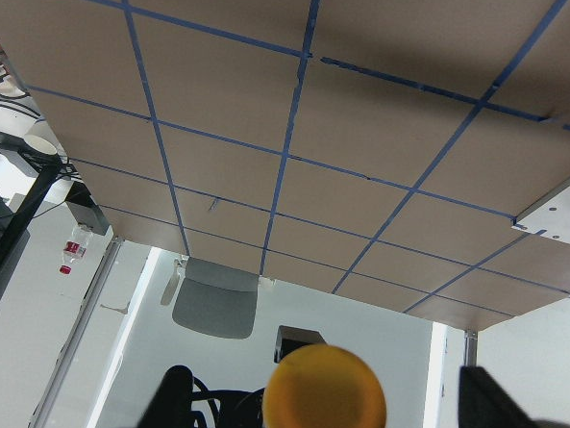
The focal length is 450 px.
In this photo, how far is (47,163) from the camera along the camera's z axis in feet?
3.94

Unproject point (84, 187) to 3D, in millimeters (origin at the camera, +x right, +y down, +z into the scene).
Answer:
(-584, -78, 1305)

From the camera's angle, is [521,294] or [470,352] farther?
[470,352]

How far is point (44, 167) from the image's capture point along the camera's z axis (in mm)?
1205

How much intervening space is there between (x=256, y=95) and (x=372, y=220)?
0.40m

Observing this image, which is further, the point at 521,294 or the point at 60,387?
the point at 60,387

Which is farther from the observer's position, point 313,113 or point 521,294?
point 521,294

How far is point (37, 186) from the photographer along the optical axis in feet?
3.92

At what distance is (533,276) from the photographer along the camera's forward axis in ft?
3.29

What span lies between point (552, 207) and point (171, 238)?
0.99 metres

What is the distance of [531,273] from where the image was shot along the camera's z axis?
0.99m

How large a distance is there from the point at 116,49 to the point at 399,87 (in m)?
0.41

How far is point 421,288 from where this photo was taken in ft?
4.01

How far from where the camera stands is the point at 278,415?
0.544 ft

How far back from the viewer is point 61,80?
0.76 metres

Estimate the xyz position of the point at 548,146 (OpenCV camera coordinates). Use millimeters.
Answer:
(373, -95, 630)

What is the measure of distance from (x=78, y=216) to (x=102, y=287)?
9.00 inches
